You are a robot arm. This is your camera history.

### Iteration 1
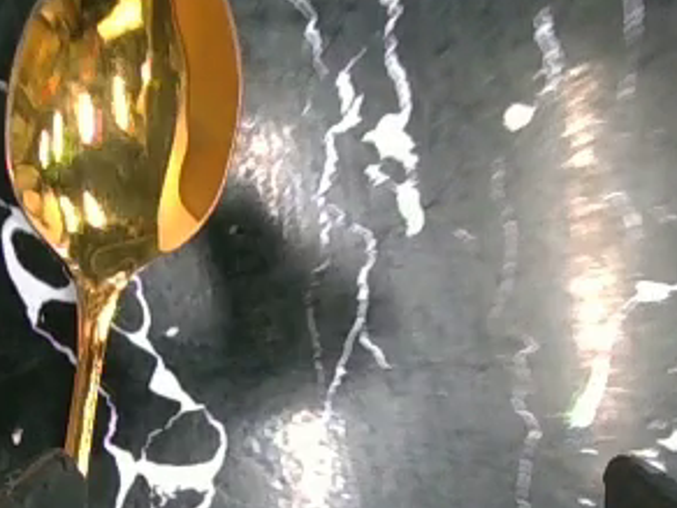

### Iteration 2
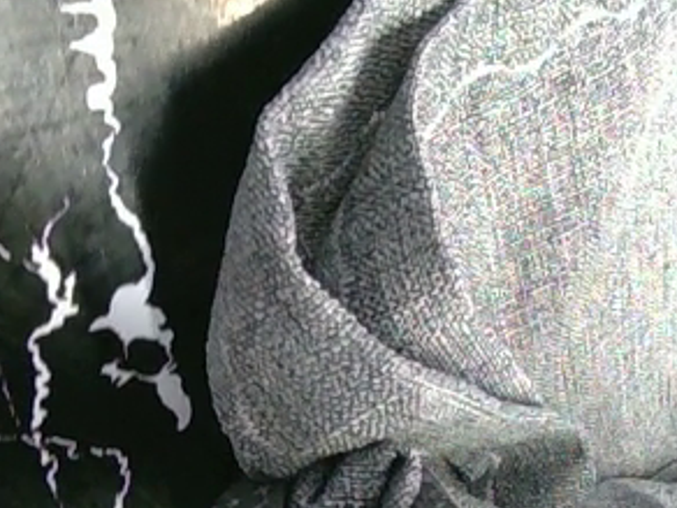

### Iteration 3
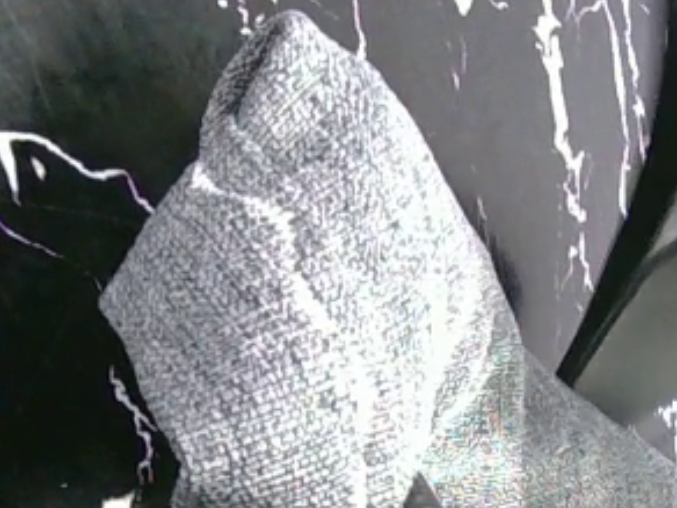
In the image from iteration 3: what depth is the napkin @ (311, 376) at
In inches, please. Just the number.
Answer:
4.5
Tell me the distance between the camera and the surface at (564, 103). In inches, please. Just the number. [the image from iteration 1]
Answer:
8.4
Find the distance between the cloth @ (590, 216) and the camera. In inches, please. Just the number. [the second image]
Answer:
7.1
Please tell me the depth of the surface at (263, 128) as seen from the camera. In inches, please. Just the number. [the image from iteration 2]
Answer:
4.8
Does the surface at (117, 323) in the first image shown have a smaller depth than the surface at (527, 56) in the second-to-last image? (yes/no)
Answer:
No.
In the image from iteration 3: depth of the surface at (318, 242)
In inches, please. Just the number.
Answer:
4.9
